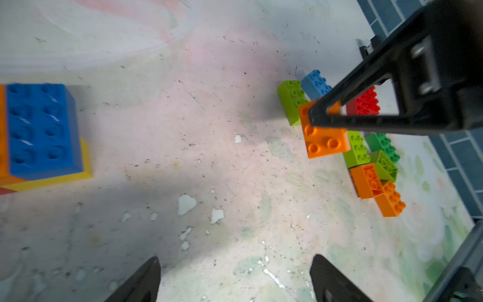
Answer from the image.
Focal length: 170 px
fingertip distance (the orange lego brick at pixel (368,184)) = 0.258 m
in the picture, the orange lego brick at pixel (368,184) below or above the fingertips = above
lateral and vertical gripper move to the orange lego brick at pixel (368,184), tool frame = 0.200 m right, 0.057 m down
